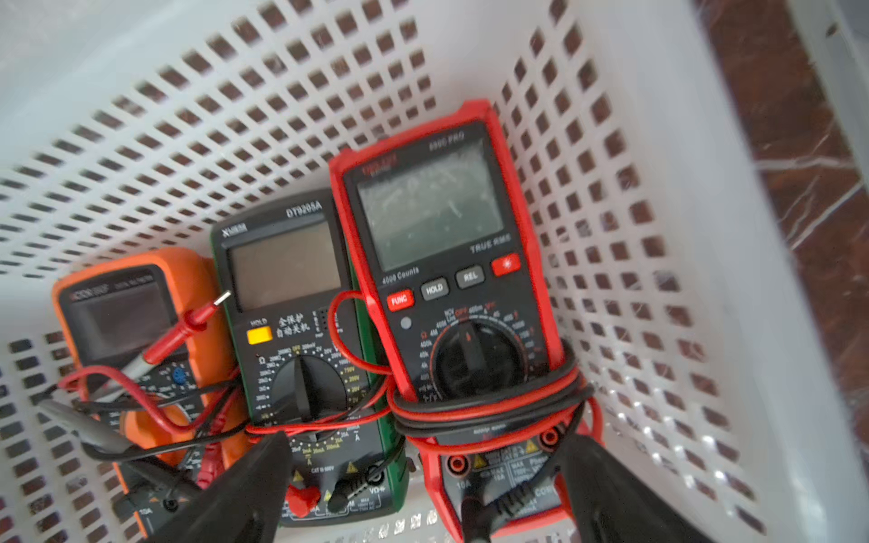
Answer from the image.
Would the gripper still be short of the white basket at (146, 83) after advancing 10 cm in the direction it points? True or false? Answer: False
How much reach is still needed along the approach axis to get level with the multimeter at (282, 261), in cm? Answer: Approximately 9.1 cm
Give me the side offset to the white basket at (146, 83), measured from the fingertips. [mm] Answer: 100 mm to the left
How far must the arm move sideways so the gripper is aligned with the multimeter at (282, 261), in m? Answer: 0.080 m to the left
